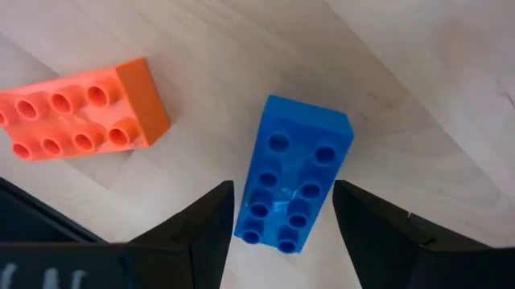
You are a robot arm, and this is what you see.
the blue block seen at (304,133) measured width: 3 cm
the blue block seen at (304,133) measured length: 6 cm
